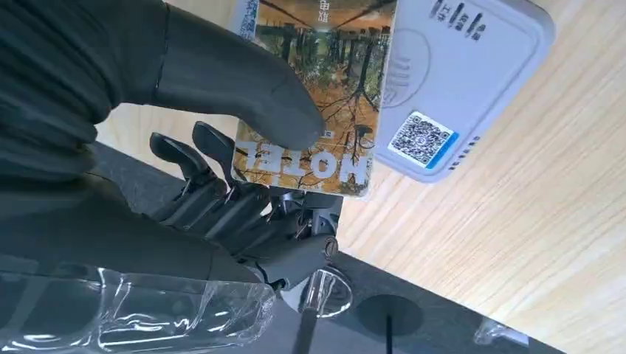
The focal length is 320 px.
> A vertical line sweeps across the photo from right to left. Which does it reach last, the white card sensor or the hotel card at 325,88?
The hotel card.
> Would tapping the white card sensor from the right move it closer to the middle of the image?
Yes.
